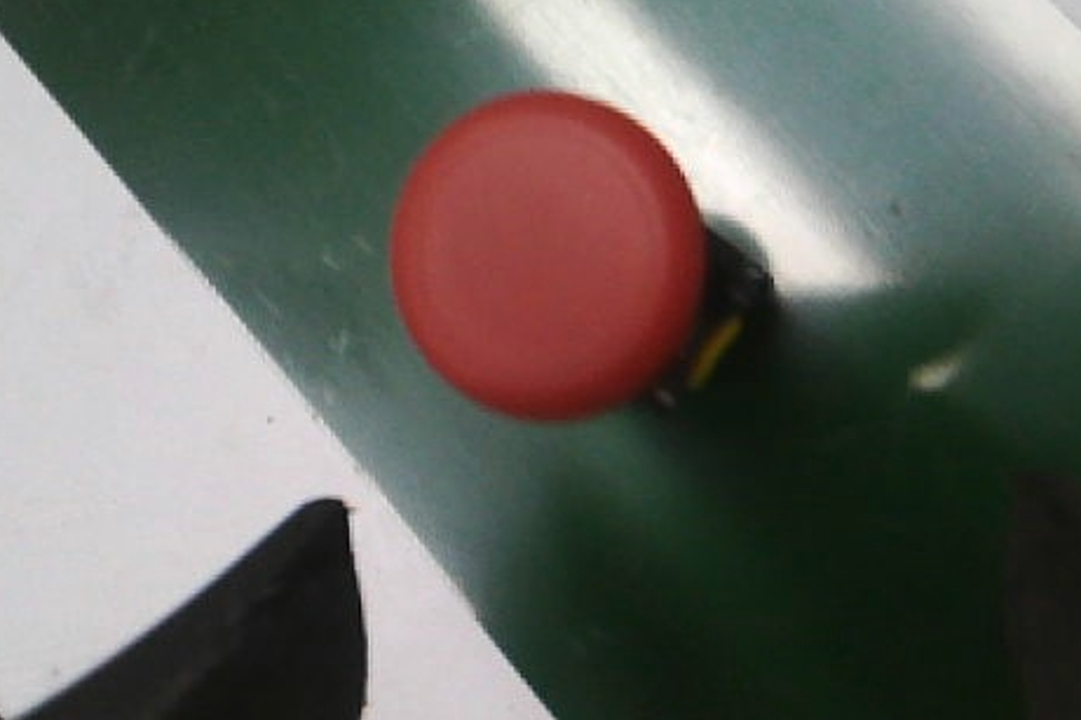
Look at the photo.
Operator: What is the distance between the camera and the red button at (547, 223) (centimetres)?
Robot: The estimated depth of the red button at (547, 223) from the camera is 10.9 cm.
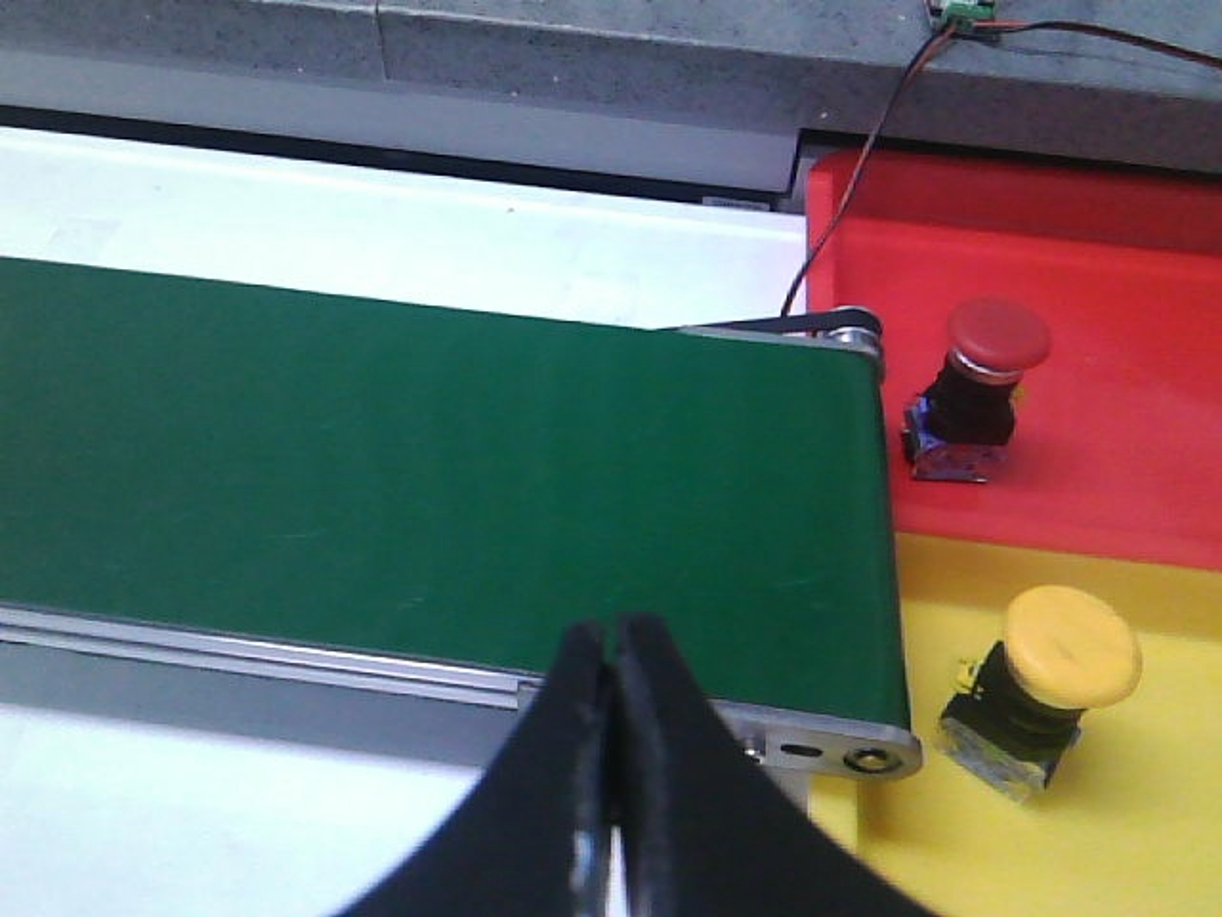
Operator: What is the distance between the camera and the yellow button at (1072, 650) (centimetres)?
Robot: The estimated depth of the yellow button at (1072, 650) from the camera is 26.8 cm.
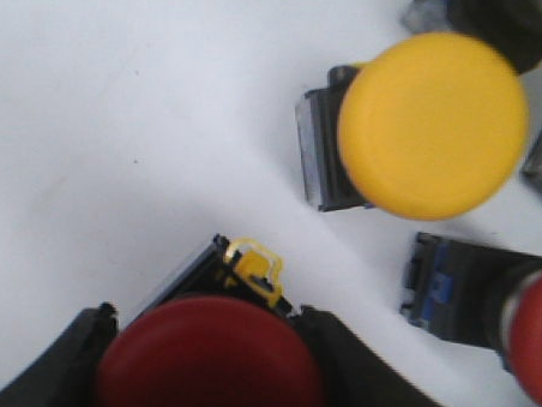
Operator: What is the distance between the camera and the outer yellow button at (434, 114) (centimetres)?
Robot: The estimated depth of the outer yellow button at (434, 114) from the camera is 12.1 cm.
